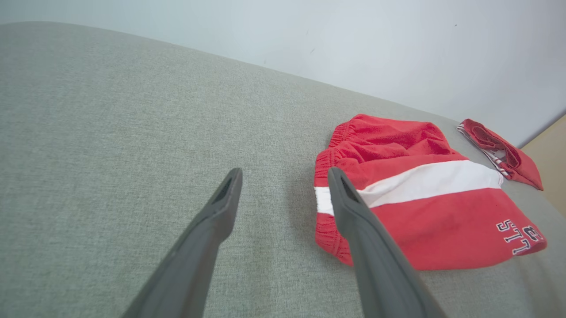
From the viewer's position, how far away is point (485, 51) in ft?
1.962

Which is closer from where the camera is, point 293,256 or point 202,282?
point 202,282

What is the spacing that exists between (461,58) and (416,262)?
2.346ft

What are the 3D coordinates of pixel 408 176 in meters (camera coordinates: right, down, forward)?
(0.125, 0.023, 0.207)

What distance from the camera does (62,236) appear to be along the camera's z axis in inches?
4.78

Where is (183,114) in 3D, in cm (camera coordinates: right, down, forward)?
(-9.7, -3.9, 21.6)

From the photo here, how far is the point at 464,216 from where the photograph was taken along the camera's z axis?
20.0cm

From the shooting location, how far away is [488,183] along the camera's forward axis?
0.760ft

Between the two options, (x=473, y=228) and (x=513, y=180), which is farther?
(x=513, y=180)

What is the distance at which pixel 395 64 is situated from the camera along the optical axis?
23.83 inches

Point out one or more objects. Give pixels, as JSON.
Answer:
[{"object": "stretchy waistband", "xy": [325, 161]}]

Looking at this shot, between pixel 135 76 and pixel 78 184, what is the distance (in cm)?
14.5

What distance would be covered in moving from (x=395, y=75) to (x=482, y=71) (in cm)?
29.8

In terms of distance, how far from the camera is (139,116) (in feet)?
0.648

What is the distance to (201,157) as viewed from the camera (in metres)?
0.187

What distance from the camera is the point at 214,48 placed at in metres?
0.522

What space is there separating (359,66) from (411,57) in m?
0.154
